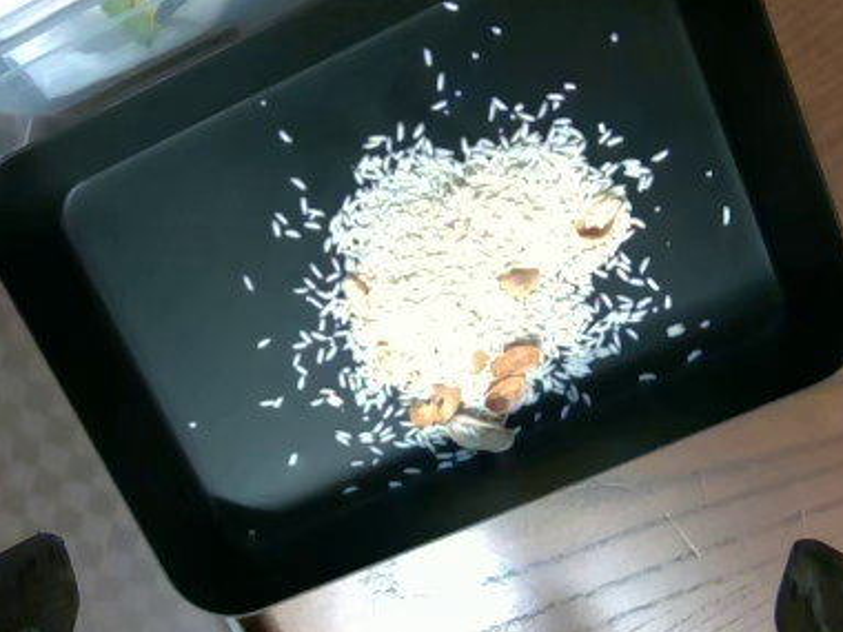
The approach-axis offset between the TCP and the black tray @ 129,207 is 21 centimetres.
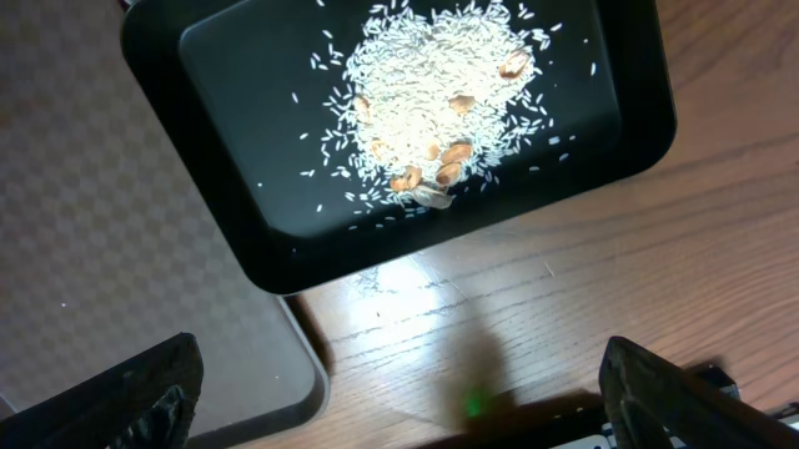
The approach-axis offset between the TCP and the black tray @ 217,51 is 20 centimetres.
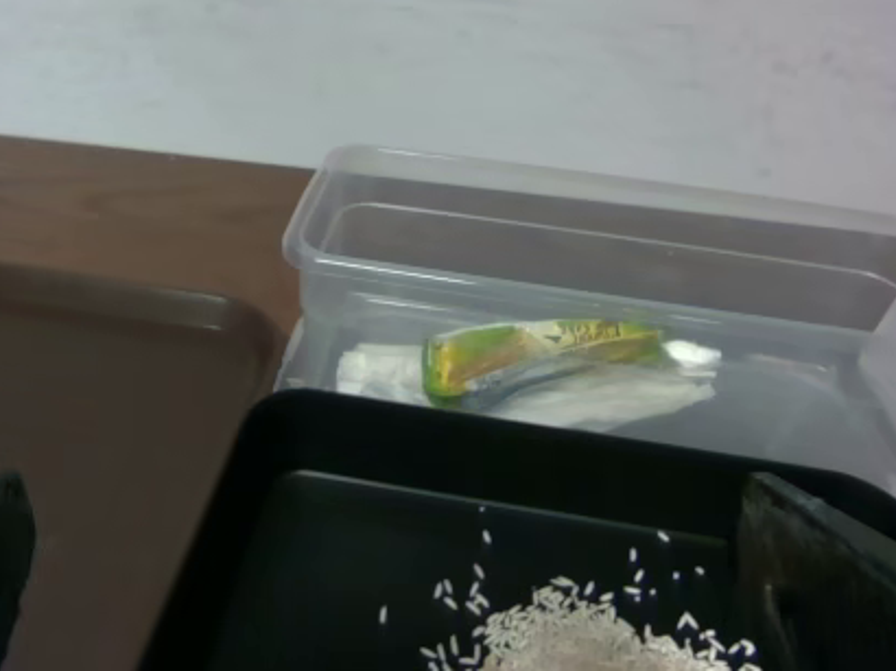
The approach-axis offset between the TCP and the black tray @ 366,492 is 17 centimetres.
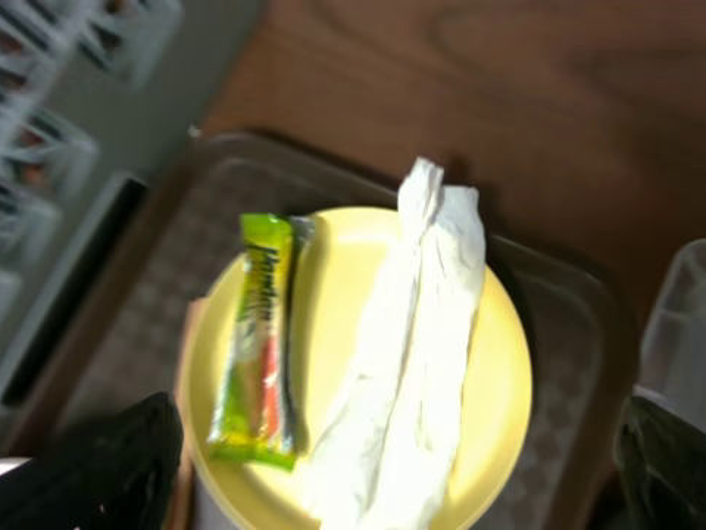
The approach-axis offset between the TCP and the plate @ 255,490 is 11 centimetres.
